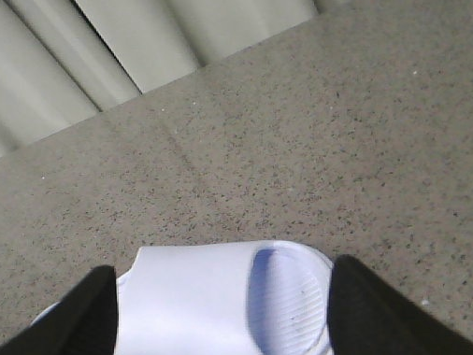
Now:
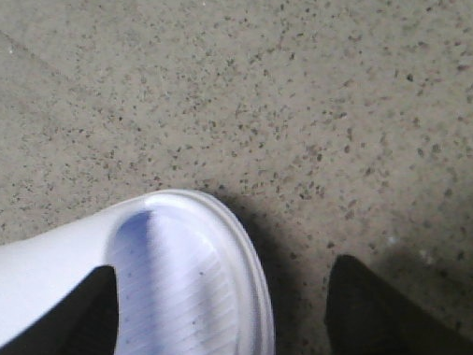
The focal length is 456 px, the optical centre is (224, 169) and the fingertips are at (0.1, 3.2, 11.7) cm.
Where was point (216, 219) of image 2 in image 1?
[321, 260]
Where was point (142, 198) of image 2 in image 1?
[271, 241]
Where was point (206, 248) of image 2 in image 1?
[308, 277]
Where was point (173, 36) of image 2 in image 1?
[302, 152]
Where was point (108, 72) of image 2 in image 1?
[250, 163]
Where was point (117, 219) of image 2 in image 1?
[255, 247]
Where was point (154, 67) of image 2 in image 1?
[285, 168]
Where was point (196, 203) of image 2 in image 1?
[309, 250]
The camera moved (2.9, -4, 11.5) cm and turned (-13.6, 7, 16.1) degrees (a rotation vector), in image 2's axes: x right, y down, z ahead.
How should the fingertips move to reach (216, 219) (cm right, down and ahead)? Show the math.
Match in image 1: (321, 260)
Lens distortion: small
With the camera's turn undone = (321, 260) rotated by (13.6, -7, -16.1) degrees = (269, 129)
Parallax in y = 129 - 219 = -90 px
Pixels from centre = 129 - 169 = -40 px
Depth = (focal length * move down - pixels from centre * move ahead) / parallax = (456 * (-4) - (-40) * 11.5) / (-90) = (-1824 - (-460)) / (-90) = -1364 / (-90) = 15.2 cm
Right of the camera = (x - centre x) * depth / focal length = (216 - 224) * 15.2 / 456 = -0.3 cm
Down from the camera = (y - centre y) * depth / focal length = (219 - 169) * 15.2 / 456 = 1.7 cm
Offset = (right, down, depth) - fingertips = (-0.3, 1.7, 15.2) - (0.1, 3.2, 11.7) = (-0.4, -1.5, 3.5) cm
Would closing now pinch that exact spot? no
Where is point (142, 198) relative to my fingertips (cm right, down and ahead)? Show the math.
Match in image 1: (271, 241)
Lens distortion: small
With the camera's turn undone = (271, 241) rotated by (13.6, -7, -16.1) degrees = (218, 125)
Parallax in x = 218 - 142 = 76 px
Pixels from centre = 218 - 224 = -6 px
Depth = (focal length * move right - pixels from centre * move ahead) / parallax = (456 * 2.9 - (-6) * 11.5) / 76 = (1322.4 - (-69)) / 76 = 1391.4 / 76 = 18.3 cm
Right of the camera = (x - centre x) * depth / focal length = (142 - 224) * 18.3 / 456 = -3.3 cm
Down from the camera = (y - centre y) * depth / focal length = (198 - 169) * 18.3 / 456 = 1.2 cm
Offset = (right, down, depth) - fingertips = (-3.3, 1.2, 18.3) - (0.1, 3.2, 11.7) = (-3.4, -2.0, 6.6) cm
Would closing now pinch that exact spot? no
